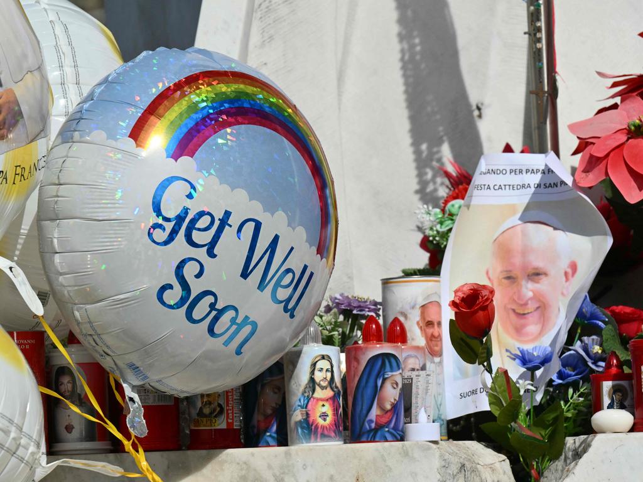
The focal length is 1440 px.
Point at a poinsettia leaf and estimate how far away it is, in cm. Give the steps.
Position in the image: (599, 125)
Edges: (569, 131), (626, 117)
Size in the image = sqrt((626 - 569)**2 + (131 - 117)**2) = 59 px
Actual size ~ 8.7 cm
Depth = focal length * actual size / size in the image = 1440 * 8.7 / 59 = 212.3 cm
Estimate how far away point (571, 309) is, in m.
2.103
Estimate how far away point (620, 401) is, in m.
1.958
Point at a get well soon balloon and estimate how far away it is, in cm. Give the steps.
Position in the image: (188, 221)
Edges: (180, 51), (193, 393)
Size in the image = sqrt((193 - 180)**2 + (393 - 51)**2) = 342 px
Actual size ~ 41.7 cm
Depth = focal length * actual size / size in the image = 1440 * 41.7 / 342 = 175.6 cm
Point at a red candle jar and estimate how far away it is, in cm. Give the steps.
Position in the image: (74, 391)
Edges: (73, 332), (79, 452)
Size in the image = sqrt((79 - 73)**2 + (452 - 332)**2) = 120 px
Actual size ~ 16.2 cm
Depth = focal length * actual size / size in the image = 1440 * 16.2 / 120 = 194.4 cm
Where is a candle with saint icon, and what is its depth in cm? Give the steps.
Position in the image: (313, 391)
Edges: (312, 322), (316, 443)
Size in the image = sqrt((316 - 312)**2 + (443 - 322)**2) = 121 px
Actual size ~ 16.2 cm
Depth = focal length * actual size / size in the image = 1440 * 16.2 / 121 = 192.8 cm
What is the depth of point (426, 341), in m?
2.058
